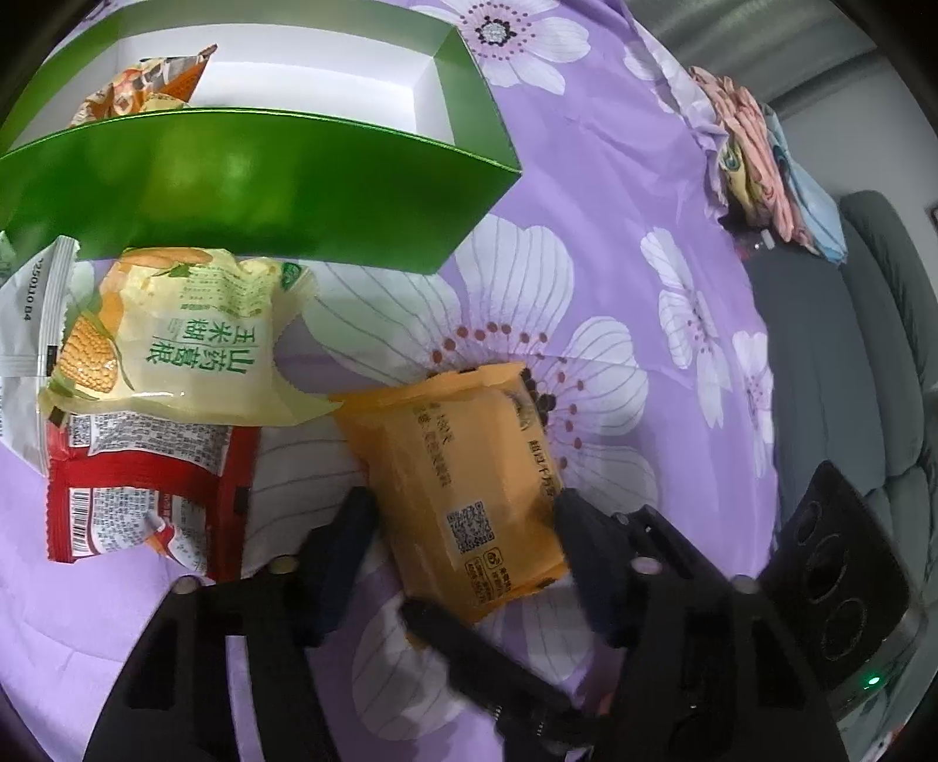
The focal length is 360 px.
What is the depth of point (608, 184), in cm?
30.7
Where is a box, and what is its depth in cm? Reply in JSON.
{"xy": [343, 131], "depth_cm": 7.6}
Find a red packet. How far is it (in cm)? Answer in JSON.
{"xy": [180, 501], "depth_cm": 7.4}
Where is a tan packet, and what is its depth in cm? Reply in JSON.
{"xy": [464, 480], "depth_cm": 11.0}
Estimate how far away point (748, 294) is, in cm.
49.4
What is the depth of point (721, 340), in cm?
41.1
